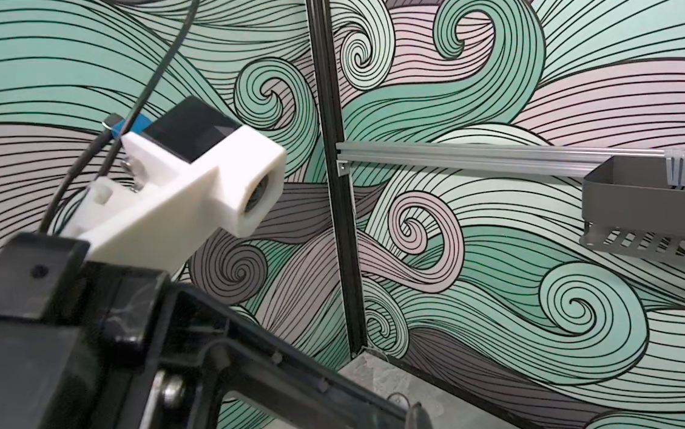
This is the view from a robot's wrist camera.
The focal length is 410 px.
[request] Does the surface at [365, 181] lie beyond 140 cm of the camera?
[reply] no
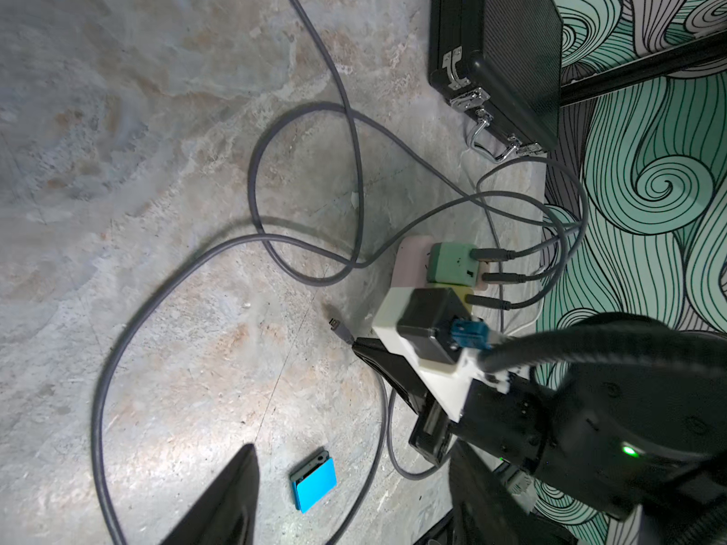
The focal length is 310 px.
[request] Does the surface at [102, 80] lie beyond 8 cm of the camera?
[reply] yes
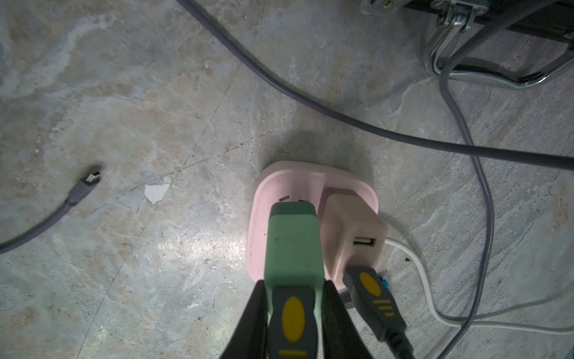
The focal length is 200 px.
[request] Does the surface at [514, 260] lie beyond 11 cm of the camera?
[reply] yes
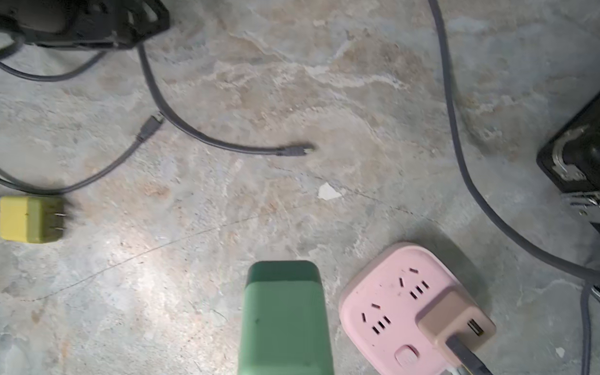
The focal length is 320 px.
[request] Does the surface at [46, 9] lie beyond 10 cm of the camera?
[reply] yes
